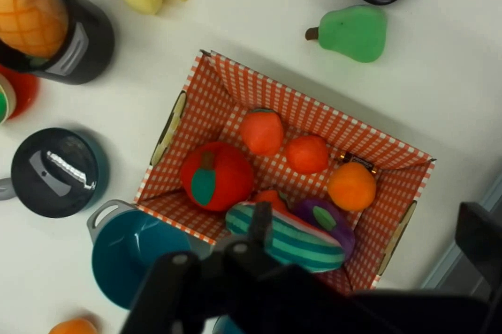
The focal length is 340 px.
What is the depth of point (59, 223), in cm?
46.3
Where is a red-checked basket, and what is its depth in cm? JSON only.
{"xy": [295, 100], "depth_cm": 35.8}
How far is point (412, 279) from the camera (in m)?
0.46
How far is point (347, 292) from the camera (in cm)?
36.5
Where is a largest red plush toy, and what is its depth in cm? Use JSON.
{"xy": [232, 175], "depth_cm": 37.2}
